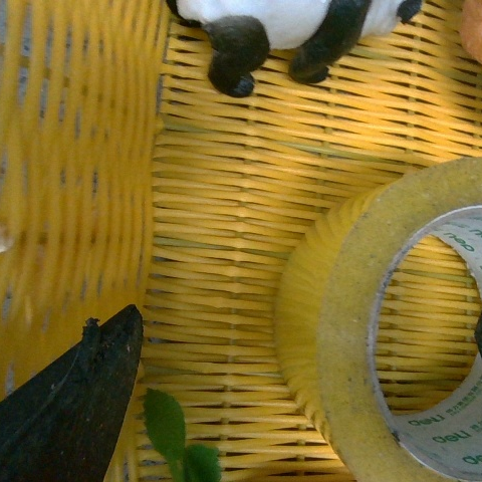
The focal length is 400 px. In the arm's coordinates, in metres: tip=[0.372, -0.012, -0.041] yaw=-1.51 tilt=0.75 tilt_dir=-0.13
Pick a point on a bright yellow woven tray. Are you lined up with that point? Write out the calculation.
Bright yellow woven tray: at (164, 195)
Where the gripper would land if lowered vertically: (293, 321)
Error right in the image ≈ -0.042 m
Error up in the image ≈ 0.047 m
Image right, in the arm's axes = (cos(yaw), sin(yaw)) = (cos(-1.51), sin(-1.51)) = (0.061, -0.998)
Image up, in the arm's axes = (-sin(yaw), cos(yaw)) = (0.998, 0.061)
Move = error right × image right + error up × image up = -0.042 × (0.061, -0.998) + 0.047 × (0.998, 0.061) = (0.044, 0.045) m
Goal = tip + move = (0.372, -0.012) + (0.044, 0.045) = (0.416, 0.033) m
Length of the move = √(0.044² + 0.045²) = 0.063 m
Lined up (within 0.02 m)? 0.063 ≥ 0.02, so no
